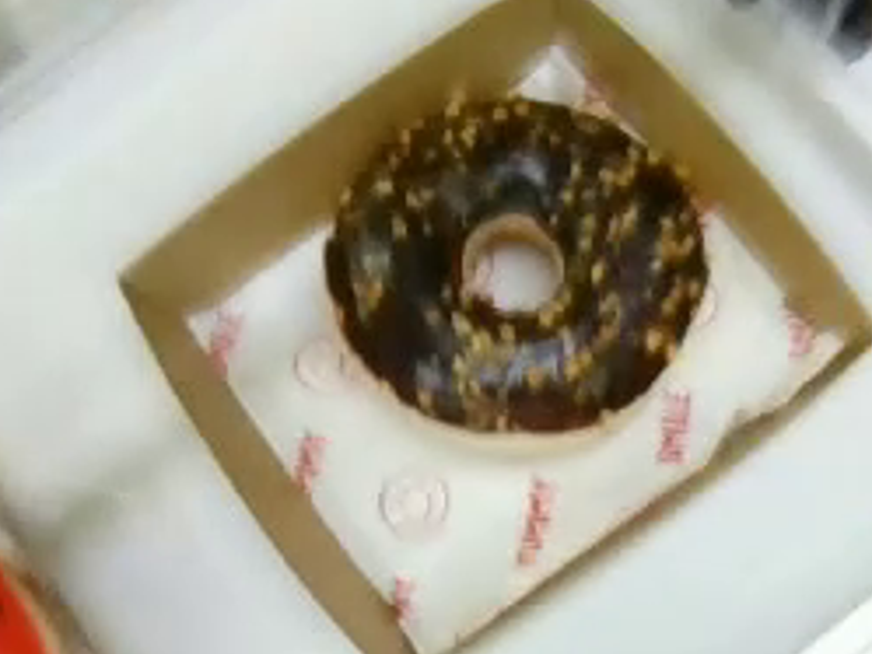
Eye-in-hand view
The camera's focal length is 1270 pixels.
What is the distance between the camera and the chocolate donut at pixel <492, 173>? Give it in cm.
30.2 cm

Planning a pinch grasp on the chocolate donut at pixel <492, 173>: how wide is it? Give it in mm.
92 mm

